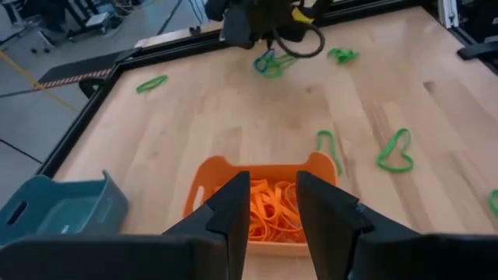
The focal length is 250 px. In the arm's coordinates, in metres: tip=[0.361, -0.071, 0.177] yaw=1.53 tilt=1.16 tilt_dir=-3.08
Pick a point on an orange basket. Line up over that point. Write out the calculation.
Orange basket: at (216, 171)
Going straight down, the gripper lands: below the picture
Gap right in the picture ≈ -0.084 m
Gap up in the picture ≈ 0.132 m
Picture right, in the arm's axes = (cos(yaw), sin(yaw)) = (cos(1.53), sin(1.53)) = (0.041, 0.999)
Picture up, in the arm's axes = (-sin(yaw), cos(yaw)) = (-0.999, 0.041)
Move = gap right × picture right + gap up × picture up = -0.084 × (0.041, 0.999) + 0.132 × (-0.999, 0.041) = (-0.135, -0.079) m
New position = tip + move = (0.361, -0.071) + (-0.135, -0.079) = (0.226, -0.150) m
Length of the move = √((-0.135)² + (-0.079)²) = 0.156 m
Lined up already (within 0.02 m)? 0.156 ≥ 0.02, so no
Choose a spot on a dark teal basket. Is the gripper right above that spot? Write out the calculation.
Dark teal basket: at (50, 208)
Going straight down, the gripper lands: below the picture
Gap right in the picture ≈ -0.361 m
Gap up in the picture ≈ 0.136 m
Picture right, in the arm's axes = (cos(yaw), sin(yaw)) = (cos(1.53), sin(1.53)) = (0.041, 0.999)
Picture up, in the arm's axes = (-sin(yaw), cos(yaw)) = (-0.999, 0.041)
Move = gap right × picture right + gap up × picture up = -0.361 × (0.041, 0.999) + 0.136 × (-0.999, 0.041) = (-0.151, -0.355) m
New position = tip + move = (0.361, -0.071) + (-0.151, -0.355) = (0.210, -0.426) m
Length of the move = √((-0.151)² + (-0.355)²) = 0.386 m
Lined up (within 0.02 m)? 0.386 ≥ 0.02, so no
